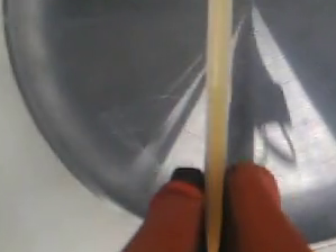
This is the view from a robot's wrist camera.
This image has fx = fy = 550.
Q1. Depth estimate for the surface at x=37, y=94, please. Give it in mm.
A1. ~306 mm.

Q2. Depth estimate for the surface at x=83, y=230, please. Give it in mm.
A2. ~312 mm.

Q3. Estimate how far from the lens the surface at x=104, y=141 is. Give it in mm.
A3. ~308 mm.

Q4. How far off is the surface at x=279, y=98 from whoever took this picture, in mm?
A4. ~299 mm.

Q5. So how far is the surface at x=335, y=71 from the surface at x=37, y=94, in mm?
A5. ~161 mm.

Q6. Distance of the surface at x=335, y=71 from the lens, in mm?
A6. ~294 mm.

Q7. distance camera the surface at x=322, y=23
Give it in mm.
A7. ~295 mm.

